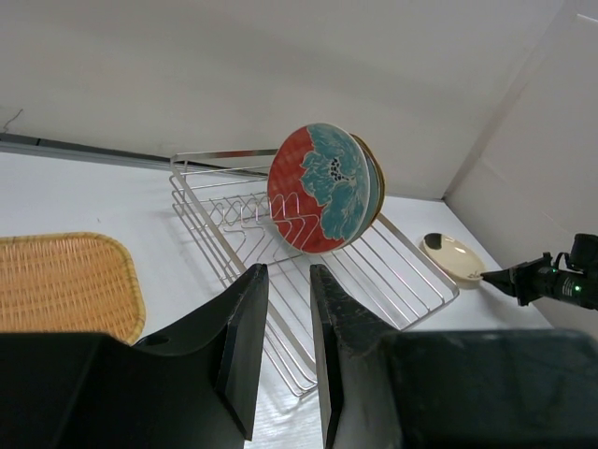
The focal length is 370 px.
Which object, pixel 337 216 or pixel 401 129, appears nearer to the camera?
pixel 337 216

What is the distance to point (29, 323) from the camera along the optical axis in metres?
0.393

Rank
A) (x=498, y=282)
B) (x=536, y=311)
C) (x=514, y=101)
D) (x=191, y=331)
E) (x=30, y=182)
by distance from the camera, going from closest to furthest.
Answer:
1. (x=191, y=331)
2. (x=30, y=182)
3. (x=498, y=282)
4. (x=536, y=311)
5. (x=514, y=101)

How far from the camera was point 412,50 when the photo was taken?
756 mm

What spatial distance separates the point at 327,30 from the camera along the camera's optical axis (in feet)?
2.202

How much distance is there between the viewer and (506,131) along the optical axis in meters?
0.951

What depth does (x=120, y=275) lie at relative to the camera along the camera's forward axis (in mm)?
472

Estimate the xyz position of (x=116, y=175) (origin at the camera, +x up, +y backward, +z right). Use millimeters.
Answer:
(95, -638, -326)

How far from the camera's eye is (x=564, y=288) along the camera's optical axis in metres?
0.624

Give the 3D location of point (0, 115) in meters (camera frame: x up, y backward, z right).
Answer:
(0.186, -0.589, -0.491)

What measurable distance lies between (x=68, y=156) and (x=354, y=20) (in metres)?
0.570

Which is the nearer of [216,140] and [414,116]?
[216,140]

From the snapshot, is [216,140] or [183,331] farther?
[216,140]

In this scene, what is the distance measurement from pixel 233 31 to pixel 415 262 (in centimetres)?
56.4

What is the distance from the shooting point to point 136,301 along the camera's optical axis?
0.451 meters

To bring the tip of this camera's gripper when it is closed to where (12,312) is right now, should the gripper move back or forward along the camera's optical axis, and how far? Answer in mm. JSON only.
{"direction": "forward", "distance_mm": 245}

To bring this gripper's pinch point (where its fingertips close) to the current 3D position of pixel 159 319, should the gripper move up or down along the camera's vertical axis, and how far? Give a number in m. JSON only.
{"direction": "down", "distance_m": 0.098}

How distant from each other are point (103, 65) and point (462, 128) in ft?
2.716

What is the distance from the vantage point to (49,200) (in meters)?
0.543

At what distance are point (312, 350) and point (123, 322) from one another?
0.816 feet

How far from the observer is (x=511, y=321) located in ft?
2.433

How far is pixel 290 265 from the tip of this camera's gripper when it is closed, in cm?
48.2

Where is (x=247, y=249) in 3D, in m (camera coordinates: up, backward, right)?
(-0.033, -0.622, -0.093)

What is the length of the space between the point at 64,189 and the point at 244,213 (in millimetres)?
292

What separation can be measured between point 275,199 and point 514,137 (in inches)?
26.63

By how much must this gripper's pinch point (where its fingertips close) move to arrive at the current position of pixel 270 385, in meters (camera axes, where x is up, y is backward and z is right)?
(-0.179, -0.307, -0.033)

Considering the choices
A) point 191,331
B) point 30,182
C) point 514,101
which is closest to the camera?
point 191,331
